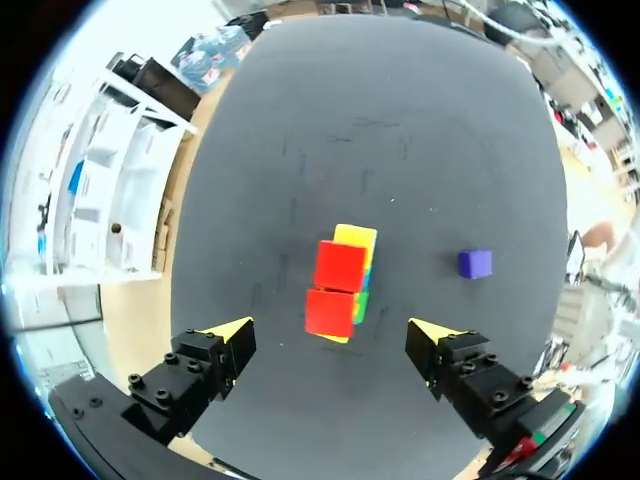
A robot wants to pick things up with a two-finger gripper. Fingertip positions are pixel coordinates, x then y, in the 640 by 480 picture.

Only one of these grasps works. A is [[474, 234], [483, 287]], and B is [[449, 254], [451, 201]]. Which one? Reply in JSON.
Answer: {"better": "A", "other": "misses"}

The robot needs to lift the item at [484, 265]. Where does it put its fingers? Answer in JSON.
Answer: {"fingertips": [[444, 262], [495, 262]]}

